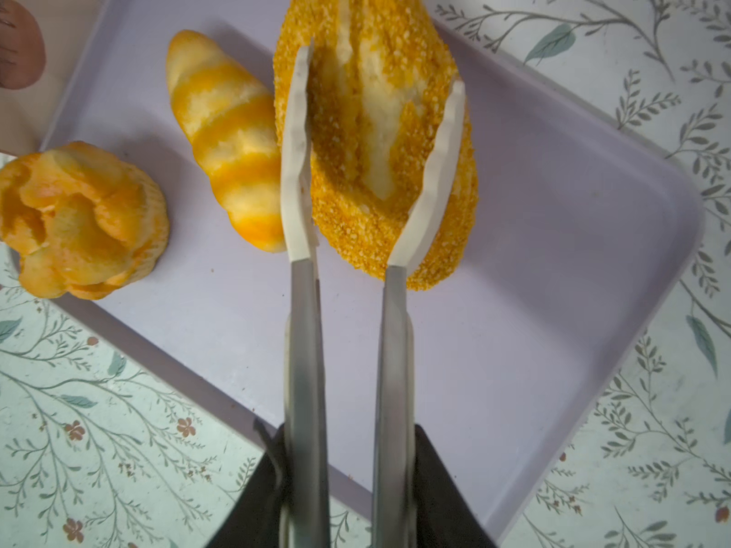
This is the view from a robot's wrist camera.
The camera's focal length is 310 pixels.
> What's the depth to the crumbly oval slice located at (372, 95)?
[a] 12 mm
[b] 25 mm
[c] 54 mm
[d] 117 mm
[d]
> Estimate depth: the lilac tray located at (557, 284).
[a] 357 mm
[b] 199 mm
[b]
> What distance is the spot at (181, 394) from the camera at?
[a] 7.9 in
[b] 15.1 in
[a]
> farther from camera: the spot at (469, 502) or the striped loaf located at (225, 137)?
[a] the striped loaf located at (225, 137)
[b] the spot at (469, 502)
[b]
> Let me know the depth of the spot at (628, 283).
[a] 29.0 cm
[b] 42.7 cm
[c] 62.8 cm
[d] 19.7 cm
[d]
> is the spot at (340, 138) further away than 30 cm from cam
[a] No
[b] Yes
[a]
